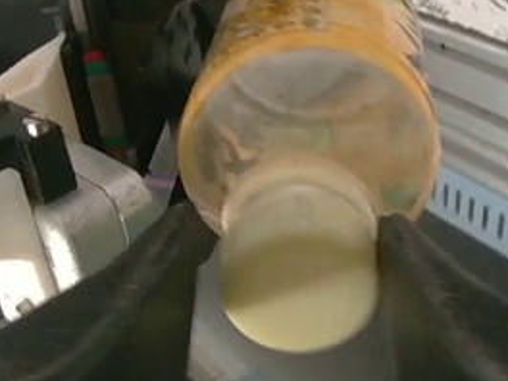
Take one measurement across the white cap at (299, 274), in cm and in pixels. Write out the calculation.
True size ≈ 3.6 cm
Endpoints: (299, 160), (299, 351)
Apparent size = 351 − 160 = 191 px
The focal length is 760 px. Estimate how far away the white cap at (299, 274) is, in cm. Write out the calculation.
Distance from the camera = focal length × true size ÷ apparent size = 760 × 3.6 ÷ 191 = 14.3 cm
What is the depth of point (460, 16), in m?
0.44
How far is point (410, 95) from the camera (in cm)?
16.8
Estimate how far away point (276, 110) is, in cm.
16.7
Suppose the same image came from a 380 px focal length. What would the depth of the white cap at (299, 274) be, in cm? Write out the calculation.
Distance from the camera = focal length × true size ÷ apparent size = 380 × 3.6 ÷ 191 = 7.2 cm
